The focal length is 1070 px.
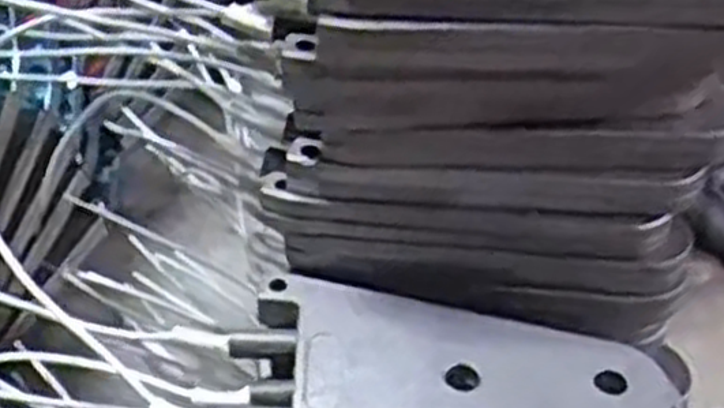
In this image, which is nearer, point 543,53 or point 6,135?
point 543,53

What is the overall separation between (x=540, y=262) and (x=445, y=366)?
0.040m

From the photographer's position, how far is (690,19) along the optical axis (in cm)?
24.2

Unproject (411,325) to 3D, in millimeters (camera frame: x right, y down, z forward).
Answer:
(13, 32, 279)

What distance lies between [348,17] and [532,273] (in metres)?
0.091

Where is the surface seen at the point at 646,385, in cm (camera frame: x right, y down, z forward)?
(7.0, 4.5, 26.7)

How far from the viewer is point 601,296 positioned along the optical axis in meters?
0.291

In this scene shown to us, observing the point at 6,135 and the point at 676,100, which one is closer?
the point at 676,100

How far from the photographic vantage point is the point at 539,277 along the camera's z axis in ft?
0.944

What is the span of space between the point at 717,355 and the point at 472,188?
24.5 cm

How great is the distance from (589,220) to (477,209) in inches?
1.15

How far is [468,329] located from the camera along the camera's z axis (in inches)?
10.98

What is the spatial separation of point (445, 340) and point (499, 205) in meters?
0.038

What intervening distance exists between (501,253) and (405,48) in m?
0.069

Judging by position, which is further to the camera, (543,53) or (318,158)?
(318,158)

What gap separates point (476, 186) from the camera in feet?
0.909

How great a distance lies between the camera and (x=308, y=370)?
0.267m

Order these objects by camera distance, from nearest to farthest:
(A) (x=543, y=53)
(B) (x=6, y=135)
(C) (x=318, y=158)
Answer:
(A) (x=543, y=53)
(C) (x=318, y=158)
(B) (x=6, y=135)

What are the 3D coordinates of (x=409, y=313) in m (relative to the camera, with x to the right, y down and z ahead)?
(0.013, 0.029, 0.283)

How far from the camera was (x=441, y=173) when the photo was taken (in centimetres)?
27.5

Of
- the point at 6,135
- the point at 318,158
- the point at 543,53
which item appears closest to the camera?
the point at 543,53

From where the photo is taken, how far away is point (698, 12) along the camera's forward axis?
0.240 meters

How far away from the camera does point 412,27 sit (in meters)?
0.238
